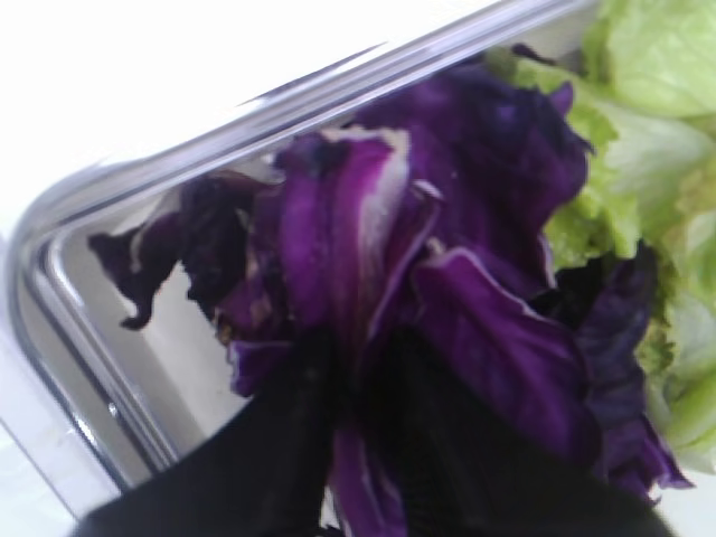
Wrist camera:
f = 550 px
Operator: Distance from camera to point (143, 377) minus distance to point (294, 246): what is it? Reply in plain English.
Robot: 4.0 cm behind.
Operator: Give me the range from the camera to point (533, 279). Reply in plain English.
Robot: Roughly 10.7 cm.
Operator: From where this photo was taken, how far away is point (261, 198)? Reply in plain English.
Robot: Around 10.9 cm.
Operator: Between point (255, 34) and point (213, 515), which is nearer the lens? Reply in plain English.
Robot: That's point (213, 515).
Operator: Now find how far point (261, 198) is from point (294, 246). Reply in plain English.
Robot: Roughly 1.2 cm in a straight line.
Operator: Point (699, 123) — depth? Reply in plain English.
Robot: 10.9 cm or so.
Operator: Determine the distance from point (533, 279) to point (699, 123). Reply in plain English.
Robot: I get 4.5 cm.
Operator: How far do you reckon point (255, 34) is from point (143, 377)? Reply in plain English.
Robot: Close to 9.2 cm.
